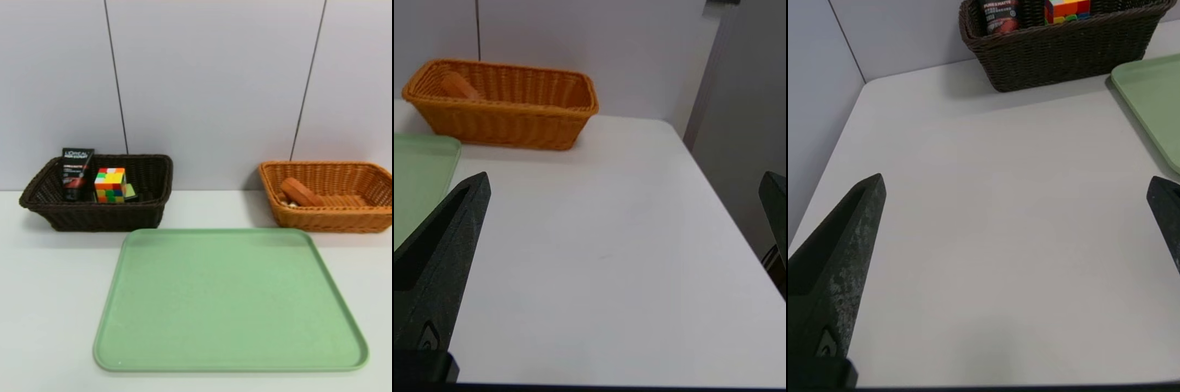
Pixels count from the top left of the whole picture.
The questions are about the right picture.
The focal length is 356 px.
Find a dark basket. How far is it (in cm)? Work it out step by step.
Pixel: (1057, 57)
Endpoints: (967, 45), (1149, 39)
Span in the image = √((1149 − 967)² + (45 − 39)²) = 182 px
Physical span ≈ 26.0 cm
Depth = focal length × physical span ÷ span in the image = 356 × 26.0 ÷ 182 = 50.9 cm
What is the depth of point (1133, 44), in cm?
50.5
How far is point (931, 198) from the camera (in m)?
0.411
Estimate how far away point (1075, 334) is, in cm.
26.6
